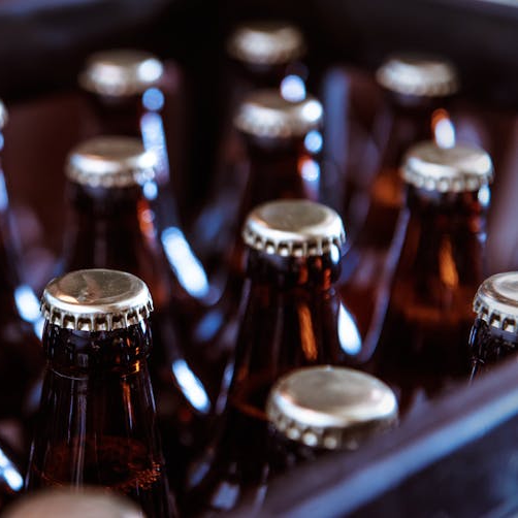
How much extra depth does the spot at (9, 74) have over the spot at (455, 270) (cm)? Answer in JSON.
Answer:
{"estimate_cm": 9.9}
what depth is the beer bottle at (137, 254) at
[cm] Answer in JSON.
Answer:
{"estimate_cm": 46.9}
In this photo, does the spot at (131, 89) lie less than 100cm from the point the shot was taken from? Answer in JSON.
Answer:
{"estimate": true}
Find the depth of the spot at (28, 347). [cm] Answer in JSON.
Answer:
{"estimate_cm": 51.6}
